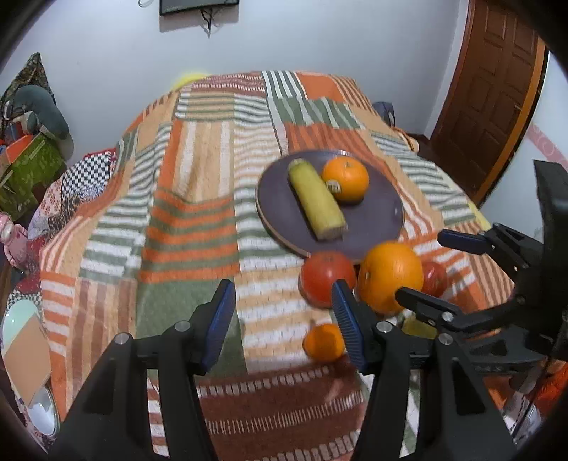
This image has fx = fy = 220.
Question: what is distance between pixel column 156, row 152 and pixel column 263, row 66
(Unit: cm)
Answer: 109.4 centimetres

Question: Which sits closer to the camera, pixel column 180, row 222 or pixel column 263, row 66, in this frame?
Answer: Pixel column 180, row 222

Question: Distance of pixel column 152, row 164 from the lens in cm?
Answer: 31.5 centimetres

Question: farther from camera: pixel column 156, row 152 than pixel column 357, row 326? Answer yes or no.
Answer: Yes

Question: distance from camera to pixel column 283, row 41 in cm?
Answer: 89.6 centimetres

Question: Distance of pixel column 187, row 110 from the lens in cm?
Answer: 35.6 centimetres

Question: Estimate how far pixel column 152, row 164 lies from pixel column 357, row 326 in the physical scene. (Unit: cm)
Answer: 38.2 centimetres

